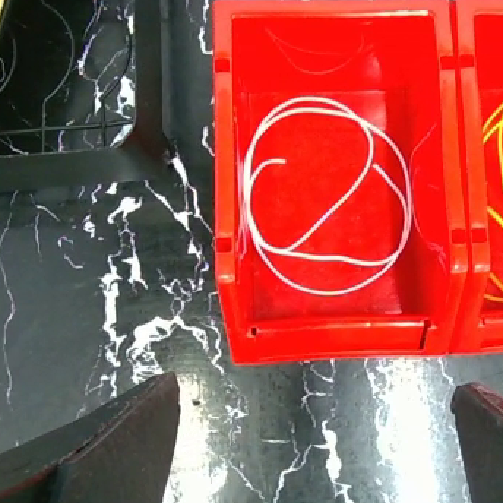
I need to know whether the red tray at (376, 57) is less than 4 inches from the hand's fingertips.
No.
